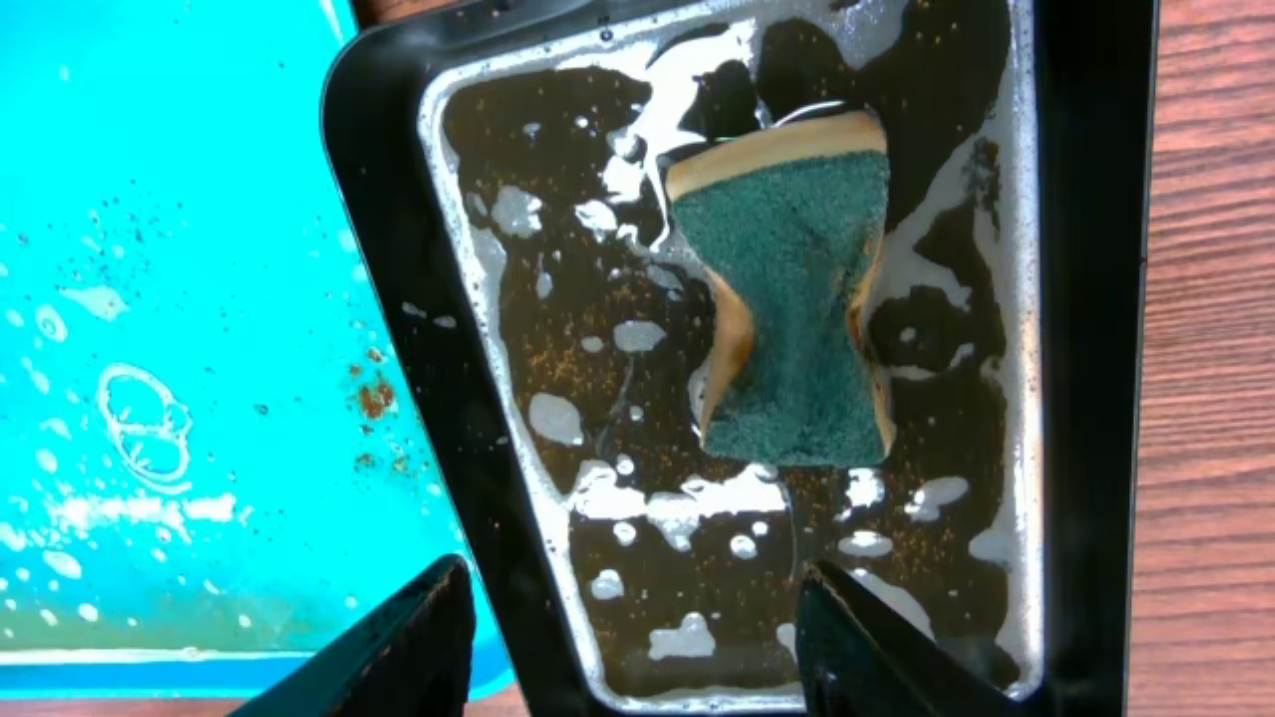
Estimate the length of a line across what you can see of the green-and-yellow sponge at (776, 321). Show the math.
Actual size: about 9.5 cm
Opposite edges: (774, 123), (779, 465)
Apparent size = sqrt((779 - 774)^2 + (465 - 123)^2) = 342 px
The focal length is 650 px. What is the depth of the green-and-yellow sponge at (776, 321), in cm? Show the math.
Depth = focal length * actual size / apparent size = 650 * 9.5 / 342 = 18.1 cm
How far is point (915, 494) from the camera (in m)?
0.213
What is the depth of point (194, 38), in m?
0.200
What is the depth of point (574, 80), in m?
0.185
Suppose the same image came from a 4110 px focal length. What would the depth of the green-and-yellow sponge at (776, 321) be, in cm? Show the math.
Depth = focal length * actual size / apparent size = 4110 * 9.5 / 342 = 114.2 cm
